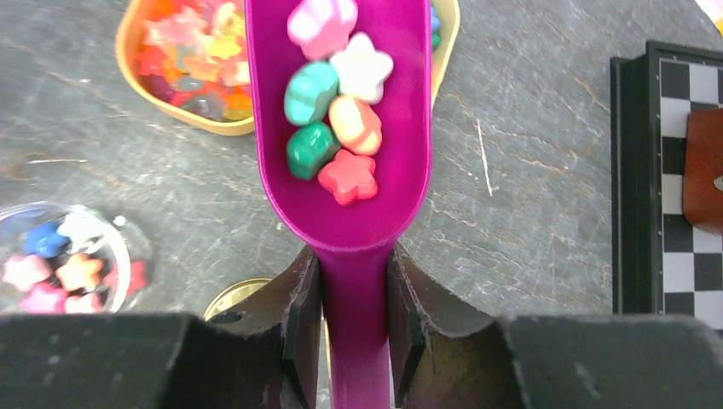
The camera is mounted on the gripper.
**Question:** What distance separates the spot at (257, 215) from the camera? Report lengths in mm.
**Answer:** That's 281 mm.

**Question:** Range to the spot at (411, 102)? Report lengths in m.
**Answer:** Roughly 0.133 m.

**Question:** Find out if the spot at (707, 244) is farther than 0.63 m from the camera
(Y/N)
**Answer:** N

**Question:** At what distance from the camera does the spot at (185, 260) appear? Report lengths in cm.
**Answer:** The depth is 26.7 cm.

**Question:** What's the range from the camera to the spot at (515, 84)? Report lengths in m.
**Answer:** Approximately 0.340 m.

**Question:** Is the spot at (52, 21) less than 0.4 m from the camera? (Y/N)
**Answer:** Y

